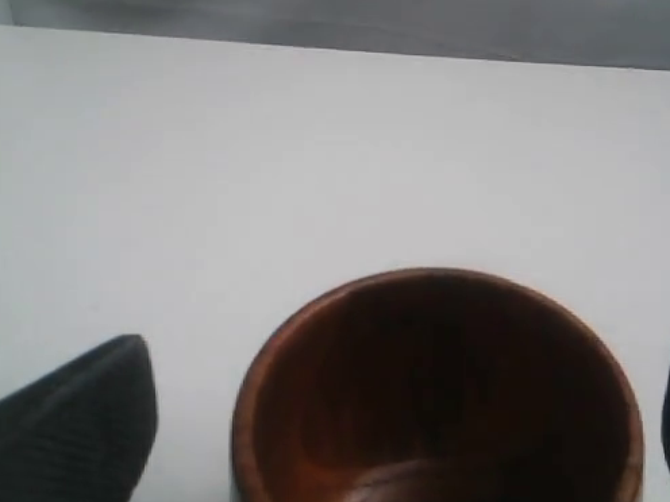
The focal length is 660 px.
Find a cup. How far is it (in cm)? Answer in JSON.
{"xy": [438, 427], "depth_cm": 15.5}
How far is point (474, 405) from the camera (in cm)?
15.1
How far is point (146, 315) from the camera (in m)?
0.246
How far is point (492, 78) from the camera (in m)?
0.409
